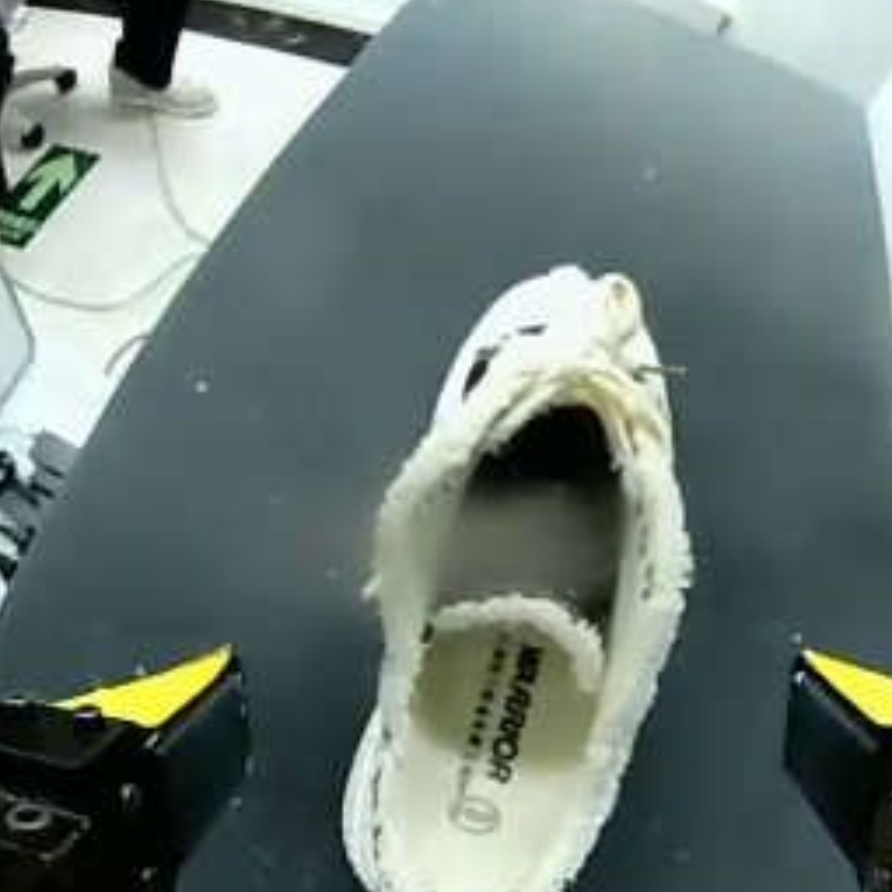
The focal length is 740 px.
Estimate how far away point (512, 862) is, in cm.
20.8
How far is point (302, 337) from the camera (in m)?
0.323
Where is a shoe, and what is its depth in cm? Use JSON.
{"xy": [533, 557], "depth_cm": 21.9}
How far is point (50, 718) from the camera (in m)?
0.075
